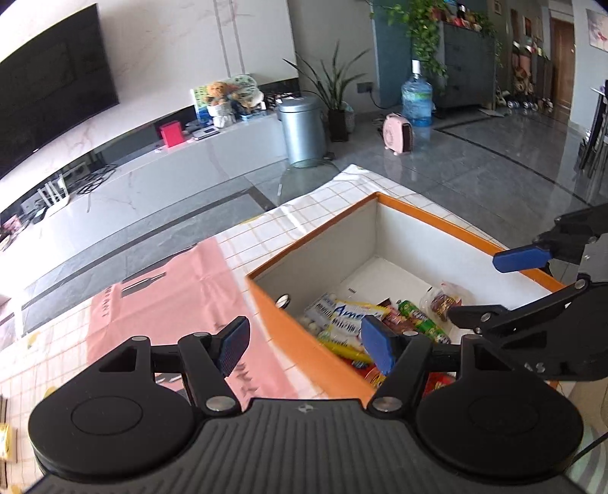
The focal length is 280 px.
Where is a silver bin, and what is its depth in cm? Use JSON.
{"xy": [302, 129], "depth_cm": 151.8}
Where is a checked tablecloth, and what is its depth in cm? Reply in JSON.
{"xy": [304, 217], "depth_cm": 54.1}
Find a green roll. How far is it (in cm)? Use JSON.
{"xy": [421, 321], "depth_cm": 31.6}
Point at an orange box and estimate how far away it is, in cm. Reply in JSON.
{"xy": [434, 220], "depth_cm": 31.9}
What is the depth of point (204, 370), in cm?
7.4
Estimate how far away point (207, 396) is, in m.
0.062
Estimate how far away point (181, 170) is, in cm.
148.5
